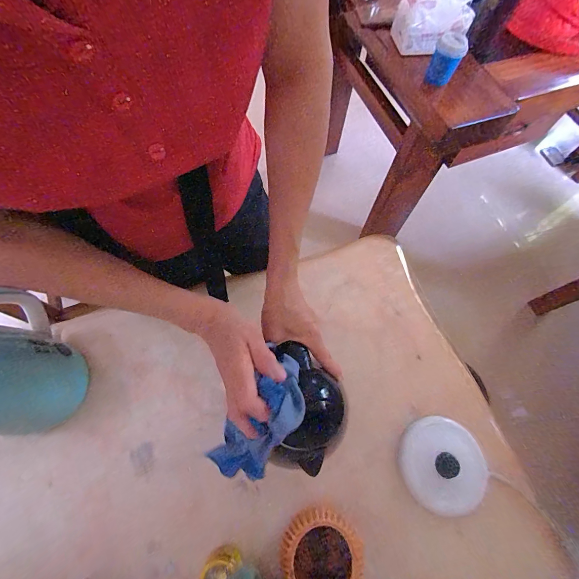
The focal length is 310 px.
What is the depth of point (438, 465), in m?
0.496
